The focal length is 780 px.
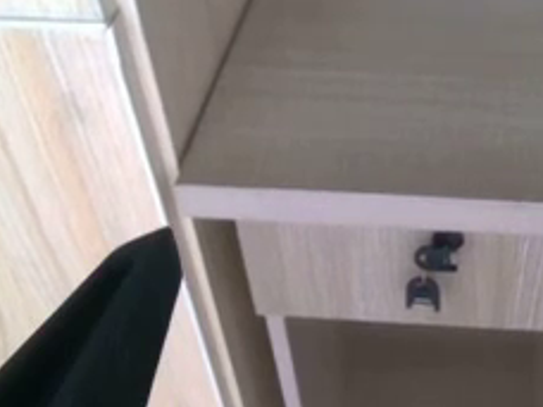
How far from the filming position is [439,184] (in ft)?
1.619

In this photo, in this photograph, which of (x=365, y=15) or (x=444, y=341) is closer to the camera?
(x=365, y=15)

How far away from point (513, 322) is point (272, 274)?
0.182 m

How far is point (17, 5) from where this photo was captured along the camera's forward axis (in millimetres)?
459

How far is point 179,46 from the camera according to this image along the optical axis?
52.9cm

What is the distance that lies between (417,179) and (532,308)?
0.469 feet

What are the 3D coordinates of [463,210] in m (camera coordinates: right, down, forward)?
(0.120, 0.004, 0.485)

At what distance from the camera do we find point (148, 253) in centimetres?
12.7

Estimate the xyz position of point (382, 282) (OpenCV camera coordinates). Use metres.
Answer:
(0.080, 0.057, 0.558)

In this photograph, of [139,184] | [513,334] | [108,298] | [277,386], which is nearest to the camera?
[108,298]

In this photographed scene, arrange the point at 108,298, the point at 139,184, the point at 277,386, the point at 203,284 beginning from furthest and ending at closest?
the point at 277,386 > the point at 203,284 > the point at 139,184 > the point at 108,298

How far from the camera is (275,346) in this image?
0.661m

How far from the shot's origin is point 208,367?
0.651 meters

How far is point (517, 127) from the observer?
52.6cm

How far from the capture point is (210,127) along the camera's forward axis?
1.829ft

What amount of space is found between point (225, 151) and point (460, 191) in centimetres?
15.9

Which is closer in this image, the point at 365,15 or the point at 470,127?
the point at 470,127

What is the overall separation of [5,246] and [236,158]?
18.4 cm

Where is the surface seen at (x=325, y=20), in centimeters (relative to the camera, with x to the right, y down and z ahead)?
(4.5, -14.4, 64.3)

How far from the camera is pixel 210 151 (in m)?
0.540

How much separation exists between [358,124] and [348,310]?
14.1 cm

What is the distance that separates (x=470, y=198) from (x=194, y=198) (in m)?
0.176

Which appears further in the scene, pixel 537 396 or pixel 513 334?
pixel 513 334
